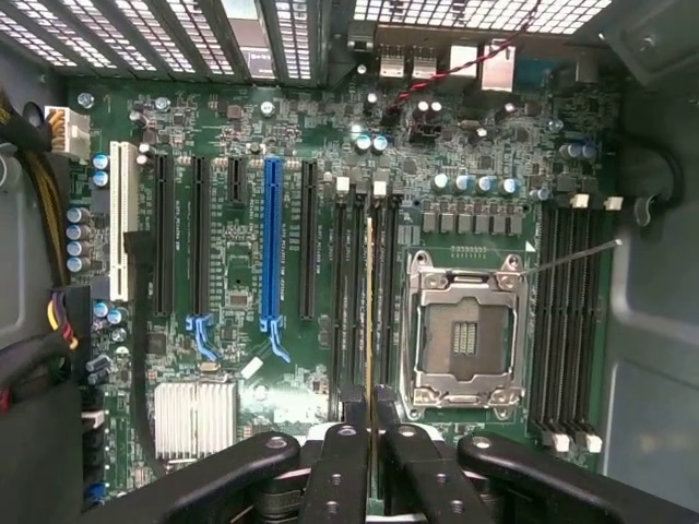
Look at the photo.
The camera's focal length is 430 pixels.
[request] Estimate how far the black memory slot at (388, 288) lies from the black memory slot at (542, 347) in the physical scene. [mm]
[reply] 102 mm
